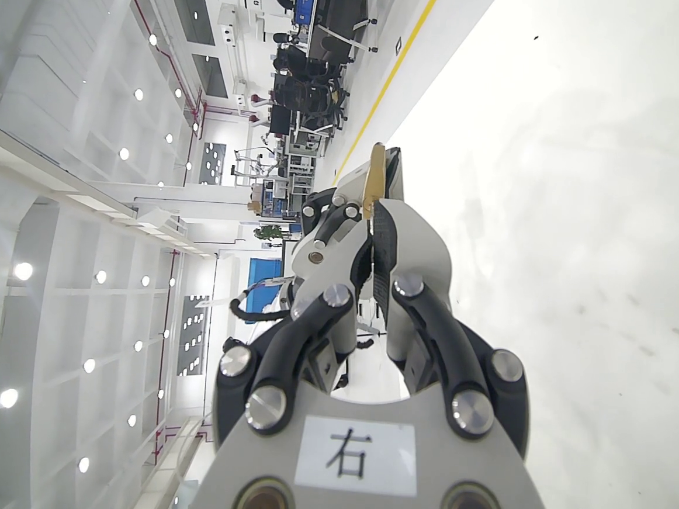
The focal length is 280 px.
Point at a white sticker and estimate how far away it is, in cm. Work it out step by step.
Location: (341, 454)
Endpoints: (299, 450), (415, 461)
Span in the image = √((415 − 299)² + (461 − 450)²) = 117 px
True span ≈ 2.2 cm
Depth = focal length × true span / span in the image = 280 × 2.2 / 117 = 5.3 cm
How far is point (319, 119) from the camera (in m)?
4.379
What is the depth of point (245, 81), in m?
5.570
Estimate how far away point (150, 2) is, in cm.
395.3
